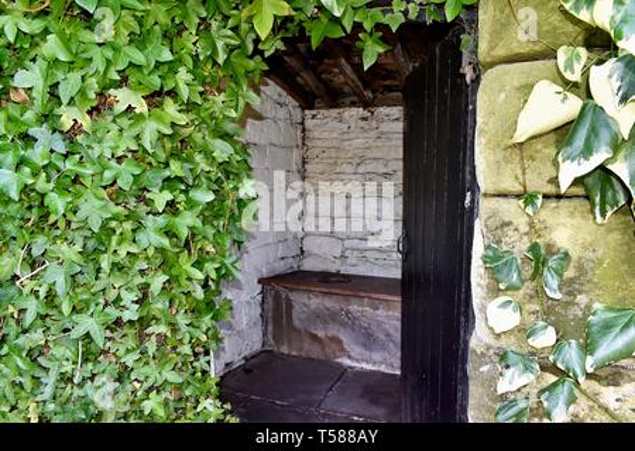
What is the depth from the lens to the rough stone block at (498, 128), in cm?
101.9
